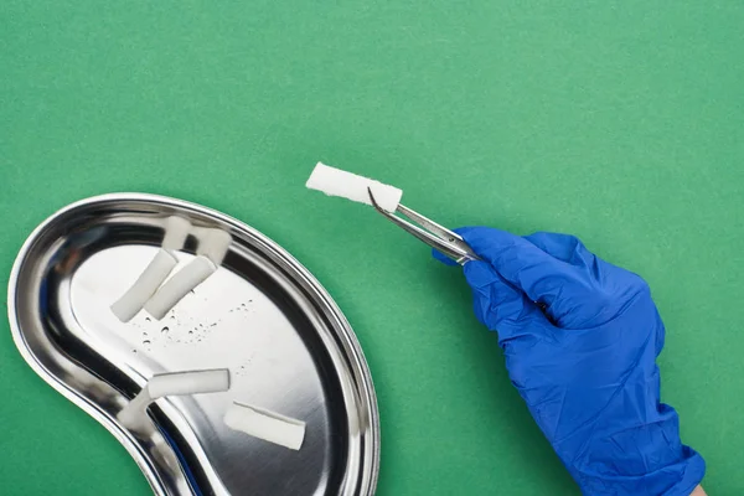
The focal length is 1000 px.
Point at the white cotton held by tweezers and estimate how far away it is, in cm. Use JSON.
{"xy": [354, 186], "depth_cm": 40.8}
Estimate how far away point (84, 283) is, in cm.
43.6
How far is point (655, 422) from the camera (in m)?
0.407
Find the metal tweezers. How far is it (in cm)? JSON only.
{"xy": [429, 232], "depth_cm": 40.7}
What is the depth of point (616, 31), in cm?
45.2
